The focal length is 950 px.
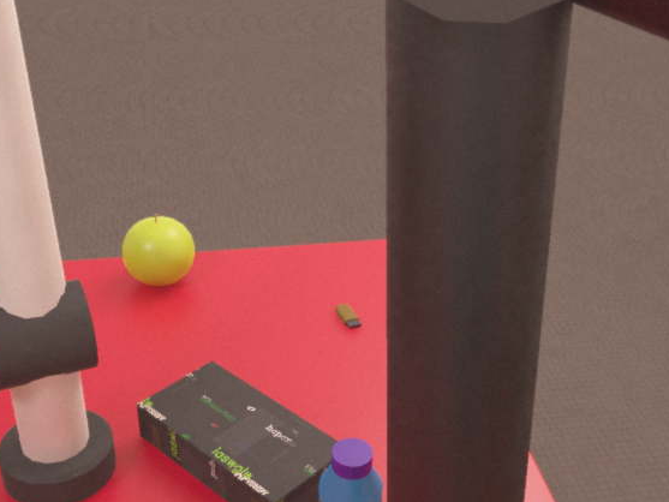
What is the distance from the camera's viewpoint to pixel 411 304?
41.6cm

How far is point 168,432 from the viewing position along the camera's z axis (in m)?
0.810

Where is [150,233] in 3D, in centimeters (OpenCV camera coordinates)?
(-19.8, -1.9, 102.5)

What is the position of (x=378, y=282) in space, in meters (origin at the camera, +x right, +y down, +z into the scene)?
(0.050, 0.036, 1.078)

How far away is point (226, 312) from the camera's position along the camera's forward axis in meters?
1.021

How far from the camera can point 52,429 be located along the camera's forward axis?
0.754 m

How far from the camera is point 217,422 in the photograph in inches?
31.99

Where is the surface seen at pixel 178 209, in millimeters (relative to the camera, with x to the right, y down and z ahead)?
(-425, -113, 2584)

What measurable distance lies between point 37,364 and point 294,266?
439 millimetres

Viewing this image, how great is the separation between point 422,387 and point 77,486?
1.430 feet

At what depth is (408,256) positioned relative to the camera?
15.94 inches

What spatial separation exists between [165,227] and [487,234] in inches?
27.29

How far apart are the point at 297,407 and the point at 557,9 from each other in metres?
0.601

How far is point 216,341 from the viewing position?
0.976 meters

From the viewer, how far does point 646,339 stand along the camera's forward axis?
210.8cm

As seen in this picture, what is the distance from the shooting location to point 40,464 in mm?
769

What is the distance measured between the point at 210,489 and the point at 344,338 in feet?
0.811
